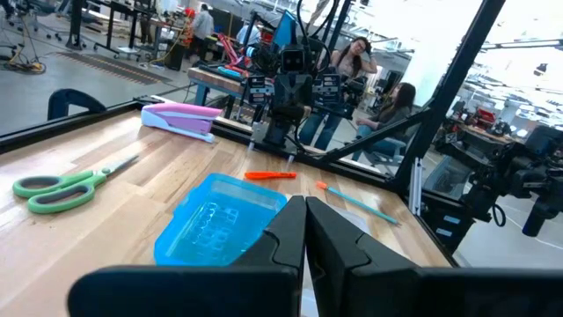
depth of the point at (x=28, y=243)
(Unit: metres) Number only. 0.284
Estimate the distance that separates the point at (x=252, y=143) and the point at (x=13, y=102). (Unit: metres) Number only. 2.780
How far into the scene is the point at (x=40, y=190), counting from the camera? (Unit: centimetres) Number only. 34.1
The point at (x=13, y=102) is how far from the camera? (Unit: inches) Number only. 93.8
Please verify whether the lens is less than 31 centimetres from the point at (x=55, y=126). no
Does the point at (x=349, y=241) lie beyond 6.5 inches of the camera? no
